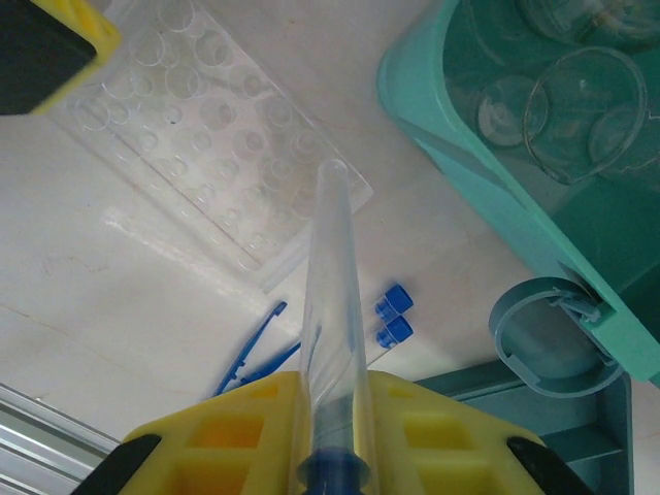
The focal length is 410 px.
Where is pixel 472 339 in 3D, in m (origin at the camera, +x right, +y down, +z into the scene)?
(0.093, 0.059, 0.260)

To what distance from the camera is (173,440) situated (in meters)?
0.06

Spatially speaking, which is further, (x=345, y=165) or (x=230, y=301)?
(x=230, y=301)

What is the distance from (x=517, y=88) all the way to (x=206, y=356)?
0.776 ft

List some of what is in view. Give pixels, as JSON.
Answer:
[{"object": "clear tube rack", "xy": [205, 134]}, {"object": "test tube", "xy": [336, 299]}, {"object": "teal case", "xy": [464, 175]}]

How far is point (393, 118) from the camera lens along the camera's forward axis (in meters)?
0.21

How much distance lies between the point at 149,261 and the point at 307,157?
11.0cm

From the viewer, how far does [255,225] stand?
22.9cm

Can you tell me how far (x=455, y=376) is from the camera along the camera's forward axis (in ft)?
0.86

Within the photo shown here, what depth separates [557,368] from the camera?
146 mm

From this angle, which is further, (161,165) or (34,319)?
(34,319)

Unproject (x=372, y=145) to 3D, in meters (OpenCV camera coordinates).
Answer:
(0.024, -0.055, 0.217)

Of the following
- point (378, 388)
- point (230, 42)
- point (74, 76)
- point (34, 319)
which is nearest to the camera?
point (378, 388)

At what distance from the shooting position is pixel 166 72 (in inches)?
7.90

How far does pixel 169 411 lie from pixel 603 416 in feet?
0.96

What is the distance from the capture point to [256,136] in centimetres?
21.3

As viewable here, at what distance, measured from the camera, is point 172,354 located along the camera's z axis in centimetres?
25.5

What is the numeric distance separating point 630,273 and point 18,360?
385 mm
